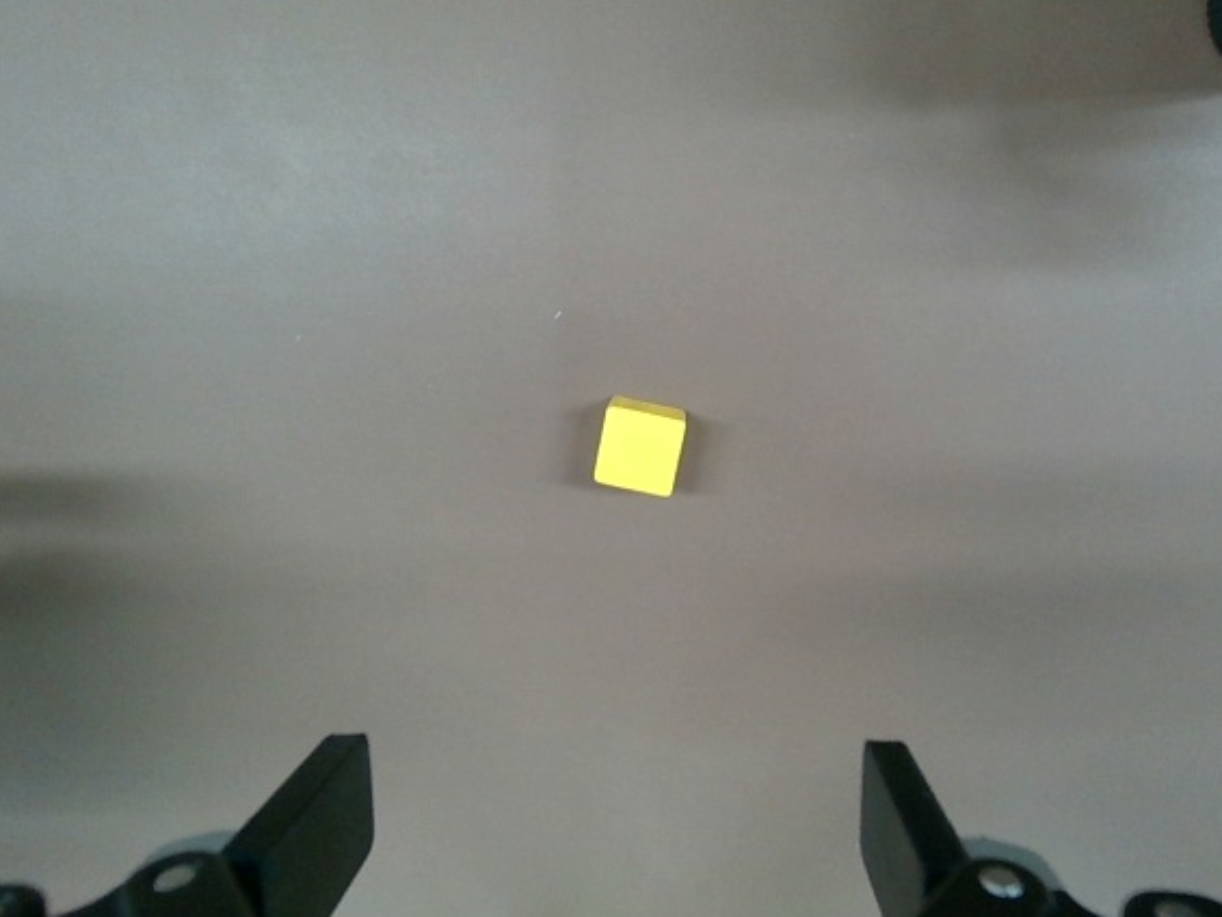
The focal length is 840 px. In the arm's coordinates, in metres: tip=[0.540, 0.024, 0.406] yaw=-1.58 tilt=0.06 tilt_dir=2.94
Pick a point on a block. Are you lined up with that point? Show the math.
Block: pixel (643, 433)
Spot straight below the gripper: (663, 452)
Error right in the picture ≈ -0.013 m
Error up in the picture ≈ 0.012 m
Picture right, in the arm's axes = (cos(yaw), sin(yaw)) = (cos(-1.58), sin(-1.58)) = (-0.009, -1.000)
Picture up, in the arm's axes = (-sin(yaw), cos(yaw)) = (1.000, -0.009)
Move = error right × picture right + error up × picture up = -0.013 × (-0.009, -1.000) + 0.012 × (1.000, -0.009) = (0.012, 0.013) m
Goal = tip + move = (0.540, 0.024) + (0.012, 0.013) = (0.552, 0.037) m
Length of the move = √(0.012² + 0.013²) = 0.018 m
Lined up (within 0.02 m)? 0.018 < 0.02, so yes
